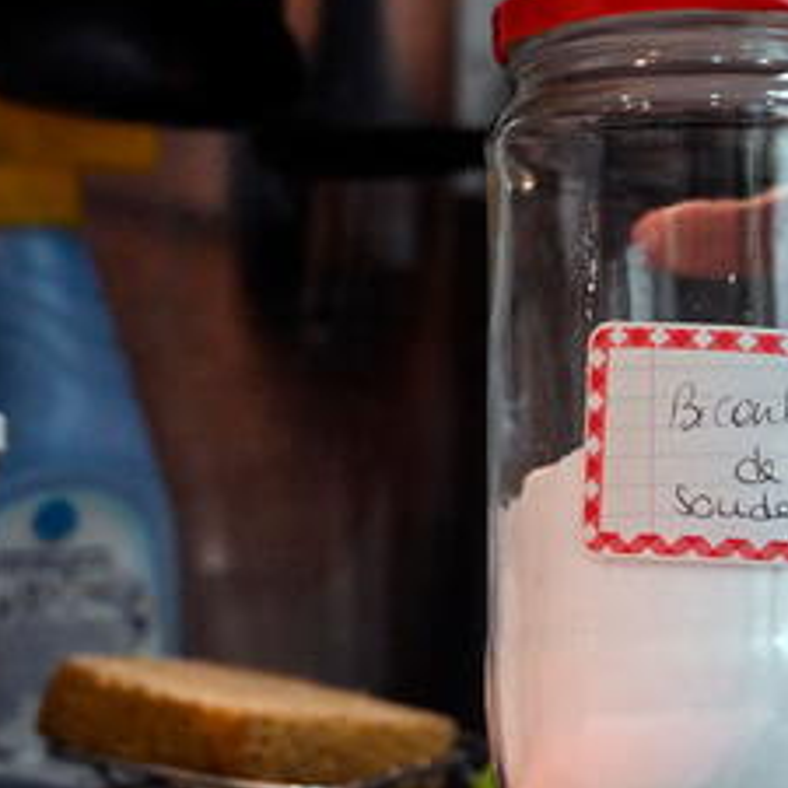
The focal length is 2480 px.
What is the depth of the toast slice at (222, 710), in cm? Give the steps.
Opposite edges: (42, 694), (454, 750)
Real size: about 15.9 cm
Size in the image = sqrt((454 - 42)^2 + (750 - 694)^2) = 416 px
Distance from the camera = focal length * real size / size in the image = 2480 * 15.9 / 416 = 94.8 cm
